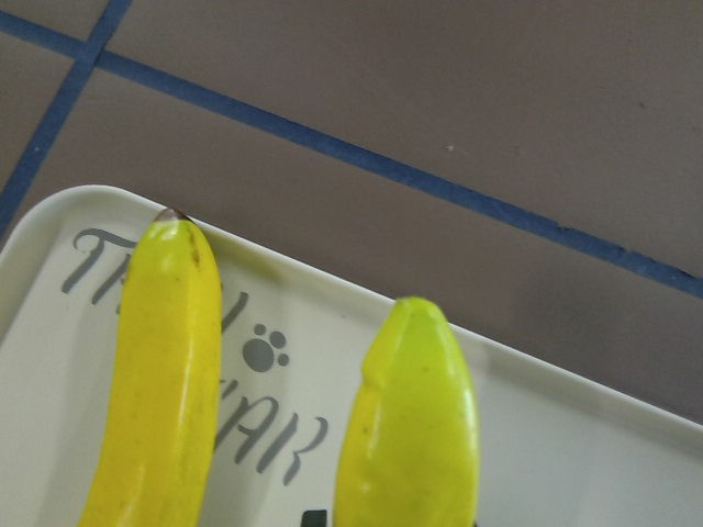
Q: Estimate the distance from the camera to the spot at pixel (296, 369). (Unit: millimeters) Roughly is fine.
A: 216 mm.
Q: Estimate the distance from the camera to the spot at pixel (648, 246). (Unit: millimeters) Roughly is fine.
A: 240 mm.
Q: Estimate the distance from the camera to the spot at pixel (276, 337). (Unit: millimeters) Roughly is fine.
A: 218 mm.
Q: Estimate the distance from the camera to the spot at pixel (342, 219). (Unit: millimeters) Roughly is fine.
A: 233 mm.
